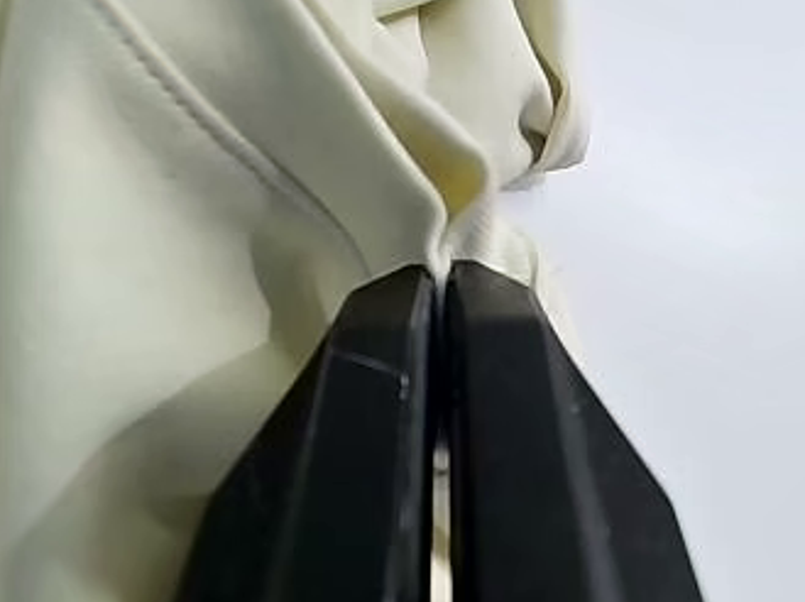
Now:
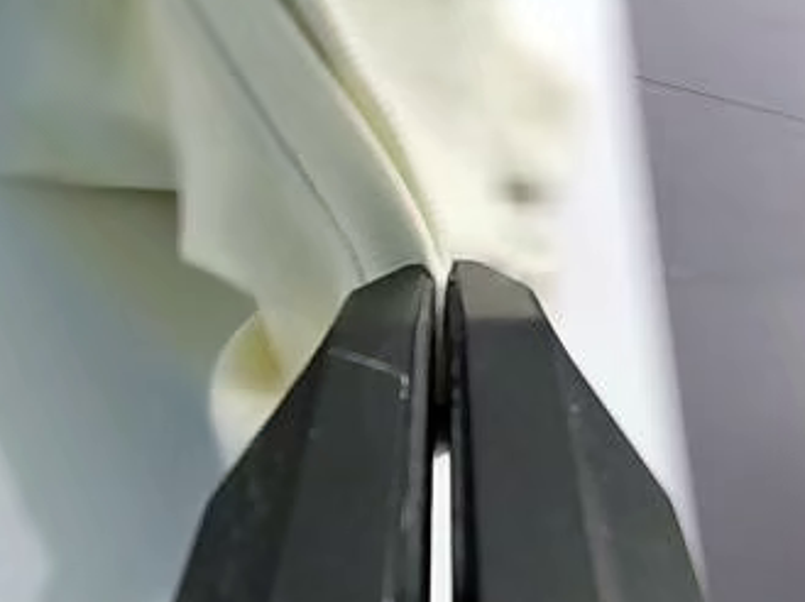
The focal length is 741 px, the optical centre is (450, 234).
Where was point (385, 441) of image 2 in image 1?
on the gripper
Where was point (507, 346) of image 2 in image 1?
on the gripper
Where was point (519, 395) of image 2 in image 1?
on the gripper
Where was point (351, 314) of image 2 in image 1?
on the gripper
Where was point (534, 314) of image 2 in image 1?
on the gripper
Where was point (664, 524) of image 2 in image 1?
on the gripper
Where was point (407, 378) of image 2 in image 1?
on the gripper
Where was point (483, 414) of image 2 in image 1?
on the gripper
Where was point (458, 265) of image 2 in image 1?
on the gripper
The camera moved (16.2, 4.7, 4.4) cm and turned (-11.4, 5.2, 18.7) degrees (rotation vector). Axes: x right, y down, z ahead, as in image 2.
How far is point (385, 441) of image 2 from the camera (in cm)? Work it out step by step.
In image 1: it moves with the camera, so can't triangulate
Depth ≈ 6.4 cm
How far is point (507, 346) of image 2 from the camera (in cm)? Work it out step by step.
In image 1: it moves with the camera, so can't triangulate
Depth ≈ 7.3 cm
